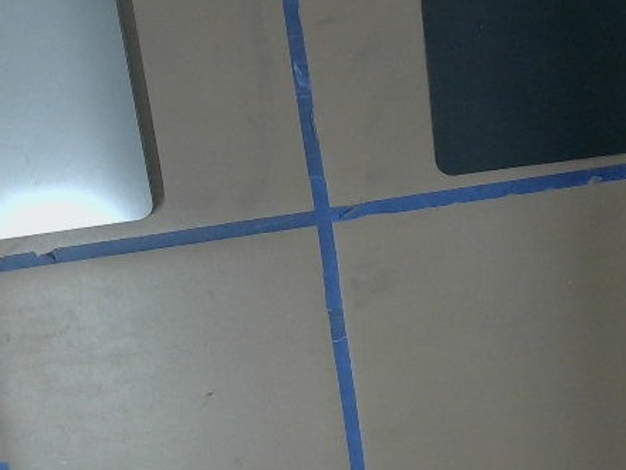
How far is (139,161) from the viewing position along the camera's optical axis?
420mm

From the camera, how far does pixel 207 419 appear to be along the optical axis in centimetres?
45.2

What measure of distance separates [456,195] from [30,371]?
0.310 m

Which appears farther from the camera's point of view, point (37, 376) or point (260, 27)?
point (37, 376)

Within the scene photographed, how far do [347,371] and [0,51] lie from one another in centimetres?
30.1

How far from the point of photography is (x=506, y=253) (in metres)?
0.439

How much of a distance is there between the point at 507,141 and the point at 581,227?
77mm

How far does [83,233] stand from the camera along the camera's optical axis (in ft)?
1.417

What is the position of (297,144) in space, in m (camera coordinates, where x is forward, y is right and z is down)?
(0.426, -0.010, -0.058)

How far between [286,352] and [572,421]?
0.675 ft

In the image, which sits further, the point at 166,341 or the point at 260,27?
the point at 166,341

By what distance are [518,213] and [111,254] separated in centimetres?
26.9

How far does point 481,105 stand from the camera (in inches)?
16.69

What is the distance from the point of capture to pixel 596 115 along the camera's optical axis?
426 millimetres

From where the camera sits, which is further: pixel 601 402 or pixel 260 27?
pixel 601 402

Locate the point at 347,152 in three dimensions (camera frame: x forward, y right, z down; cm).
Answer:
(42.8, 2.2, -5.3)

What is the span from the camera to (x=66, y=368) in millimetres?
445

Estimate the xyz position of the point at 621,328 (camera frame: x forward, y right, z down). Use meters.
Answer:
(0.448, 0.209, 0.064)

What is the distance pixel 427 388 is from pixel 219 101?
0.237 m

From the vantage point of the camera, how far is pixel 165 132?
0.424 meters

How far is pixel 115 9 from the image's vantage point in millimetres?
409
